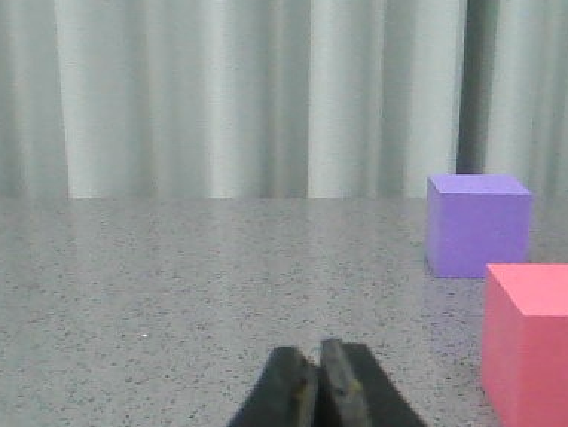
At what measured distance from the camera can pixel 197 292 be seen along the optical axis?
47.1cm

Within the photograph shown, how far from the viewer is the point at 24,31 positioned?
71.3cm

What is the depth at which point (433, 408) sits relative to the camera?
1.074 feet

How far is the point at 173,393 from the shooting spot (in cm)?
34.5

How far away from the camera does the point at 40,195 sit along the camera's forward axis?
2.473ft

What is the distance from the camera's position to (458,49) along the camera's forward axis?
2.226 feet

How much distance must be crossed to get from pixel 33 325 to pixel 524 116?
19.35 inches

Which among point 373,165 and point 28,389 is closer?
point 28,389

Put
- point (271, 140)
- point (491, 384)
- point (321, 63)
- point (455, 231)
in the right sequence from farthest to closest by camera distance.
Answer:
1. point (271, 140)
2. point (321, 63)
3. point (455, 231)
4. point (491, 384)

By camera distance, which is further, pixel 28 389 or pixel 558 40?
pixel 558 40

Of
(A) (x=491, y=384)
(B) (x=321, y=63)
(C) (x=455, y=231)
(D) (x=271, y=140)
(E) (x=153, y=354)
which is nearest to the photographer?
(A) (x=491, y=384)

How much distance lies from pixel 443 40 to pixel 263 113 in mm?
185

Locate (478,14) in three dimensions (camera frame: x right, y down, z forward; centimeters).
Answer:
(18.5, -18.9, 69.2)

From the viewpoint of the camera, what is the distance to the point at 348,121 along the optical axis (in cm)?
70.4

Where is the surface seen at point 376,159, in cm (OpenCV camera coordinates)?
(9.4, -5.4, 73.3)

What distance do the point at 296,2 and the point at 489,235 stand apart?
1.072ft

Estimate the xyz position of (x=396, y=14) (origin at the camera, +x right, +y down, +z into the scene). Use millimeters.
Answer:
(106, -188, 691)

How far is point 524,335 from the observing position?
0.928 feet

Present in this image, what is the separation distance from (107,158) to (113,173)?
0.016 m

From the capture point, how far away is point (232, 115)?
0.698m

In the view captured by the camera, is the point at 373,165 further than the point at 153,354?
Yes

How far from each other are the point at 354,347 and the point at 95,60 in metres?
0.625

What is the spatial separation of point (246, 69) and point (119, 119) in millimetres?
132
